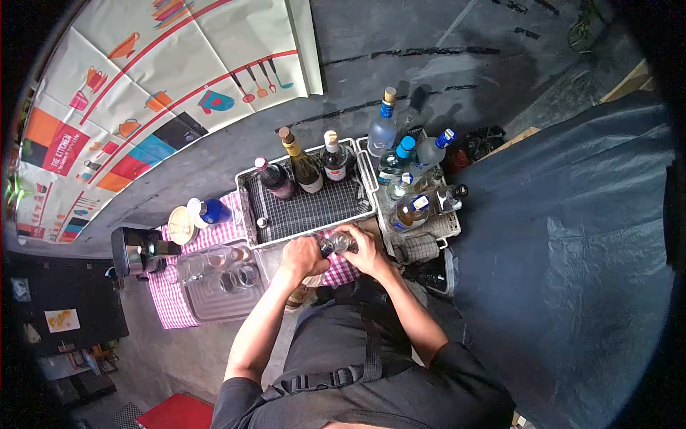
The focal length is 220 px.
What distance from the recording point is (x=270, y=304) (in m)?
0.382

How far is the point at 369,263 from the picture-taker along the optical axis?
0.459 metres

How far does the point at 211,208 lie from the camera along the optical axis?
23.07 inches

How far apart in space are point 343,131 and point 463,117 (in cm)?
52.6

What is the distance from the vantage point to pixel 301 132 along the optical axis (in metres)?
0.597

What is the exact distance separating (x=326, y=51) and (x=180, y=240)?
2.881 feet

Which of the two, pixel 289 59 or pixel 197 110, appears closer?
pixel 289 59

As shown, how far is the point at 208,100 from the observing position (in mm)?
330

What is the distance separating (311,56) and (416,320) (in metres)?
0.560

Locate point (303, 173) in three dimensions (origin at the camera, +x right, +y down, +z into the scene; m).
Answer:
(-0.120, -0.122, 0.632)

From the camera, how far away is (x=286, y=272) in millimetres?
413

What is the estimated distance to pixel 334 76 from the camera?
40.6 cm

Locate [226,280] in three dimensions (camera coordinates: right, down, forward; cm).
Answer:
(-44.3, 24.7, 72.1)

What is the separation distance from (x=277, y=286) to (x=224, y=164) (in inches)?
17.10

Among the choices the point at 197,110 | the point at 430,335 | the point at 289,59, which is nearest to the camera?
the point at 289,59

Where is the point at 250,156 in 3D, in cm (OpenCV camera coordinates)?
(-28.8, -18.1, 61.6)

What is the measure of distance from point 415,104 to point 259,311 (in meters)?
0.607

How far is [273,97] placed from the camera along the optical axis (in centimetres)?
40.5

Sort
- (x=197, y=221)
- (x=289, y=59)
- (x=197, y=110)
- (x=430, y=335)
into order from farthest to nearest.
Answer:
(x=197, y=221) > (x=430, y=335) > (x=197, y=110) > (x=289, y=59)

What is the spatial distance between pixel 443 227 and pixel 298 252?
51.3 centimetres

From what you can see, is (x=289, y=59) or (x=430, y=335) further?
(x=430, y=335)

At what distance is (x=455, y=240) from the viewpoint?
32.53 inches
